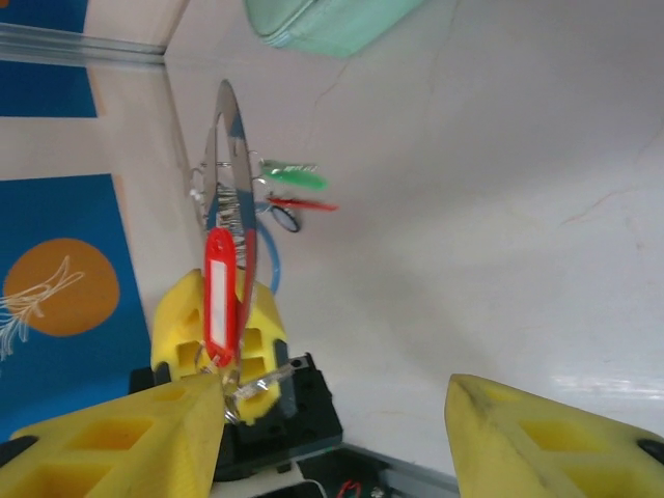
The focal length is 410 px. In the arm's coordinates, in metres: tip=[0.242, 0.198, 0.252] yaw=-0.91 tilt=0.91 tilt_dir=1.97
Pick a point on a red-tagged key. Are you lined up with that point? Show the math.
Red-tagged key: at (219, 291)
Where the gripper would land if it went straight down: (650, 242)
Offset right in the picture ≈ -0.066 m
Offset up in the picture ≈ 0.005 m, after correcting for the viewing angle (in raw pixels, the point is below the landing spot)
Picture right, in the arm's axes = (cos(yaw), sin(yaw)) = (cos(-0.91), sin(-0.91)) = (0.614, -0.790)
Picture up, in the arm's axes = (-sin(yaw), cos(yaw)) = (0.790, 0.614)
Move = offset right × picture right + offset up × picture up = -0.066 × (0.614, -0.790) + 0.005 × (0.790, 0.614) = (-0.037, 0.055) m
New position = tip + move = (0.242, 0.198) + (-0.037, 0.055) = (0.205, 0.253) m
Length of the move = √((-0.037)² + 0.055²) = 0.066 m
Lined up (within 0.02 m)? 0.066 ≥ 0.02, so no
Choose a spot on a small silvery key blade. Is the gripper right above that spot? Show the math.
Small silvery key blade: at (254, 384)
Where the gripper would land if it went straight down: (650, 242)
Offset right in the picture ≈ -0.068 m
Offset up in the picture ≈ -0.038 m
Picture right, in the arm's axes = (cos(yaw), sin(yaw)) = (cos(-0.91), sin(-0.91)) = (0.614, -0.790)
Picture up, in the arm's axes = (-sin(yaw), cos(yaw)) = (0.790, 0.614)
Move = offset right × picture right + offset up × picture up = -0.068 × (0.614, -0.790) + (-0.038) × (0.790, 0.614) = (-0.072, 0.030) m
New position = tip + move = (0.242, 0.198) + (-0.072, 0.030) = (0.170, 0.228) m
Length of the move = √((-0.072)² + 0.030²) = 0.078 m
Lined up (within 0.02 m)? 0.078 ≥ 0.02, so no
